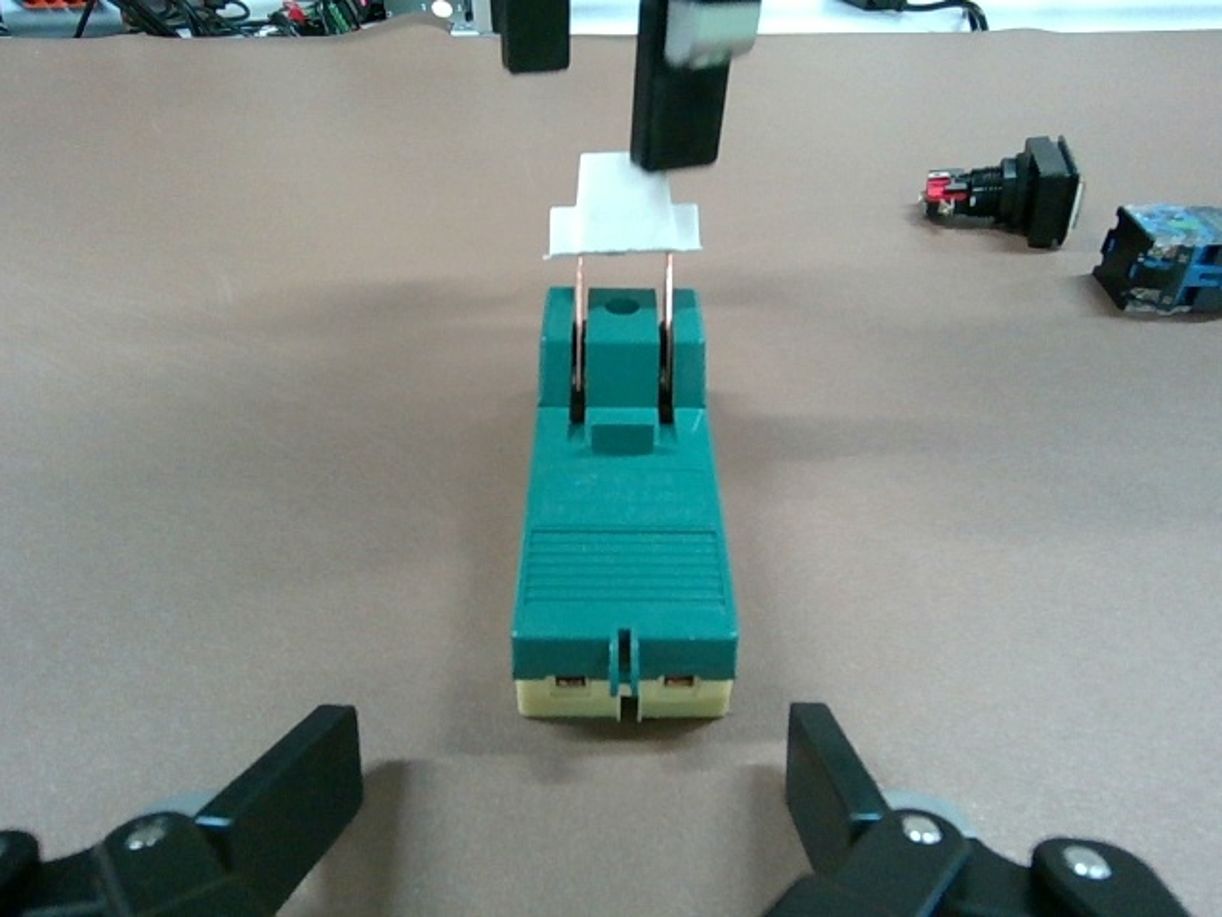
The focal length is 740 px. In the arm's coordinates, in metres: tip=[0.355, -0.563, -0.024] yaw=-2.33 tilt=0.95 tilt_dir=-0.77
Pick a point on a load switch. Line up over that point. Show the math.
Load switch: pixel (621, 535)
Going straight down, the gripper lands at: (570, 746)
Error right in the picture ≈ 0.011 m
Error up in the picture ≈ 0.024 m
Picture right, in the arm's axes = (cos(yaw), sin(yaw)) = (cos(-2.33), sin(-2.33)) = (-0.688, -0.725)
Picture up, in the arm's axes = (-sin(yaw), cos(yaw)) = (0.725, -0.688)
Move = error right × picture right + error up × picture up = 0.011 × (-0.688, -0.725) + 0.024 × (0.725, -0.688) = (0.010, -0.024) m
Target = tip + move = (0.355, -0.563) + (0.010, -0.024) = (0.365, -0.587) m
Distance to move = √(0.010² + (-0.024)²) = 0.026 m
Lined up already (within 0.02 m)? 0.026 ≥ 0.02, so no
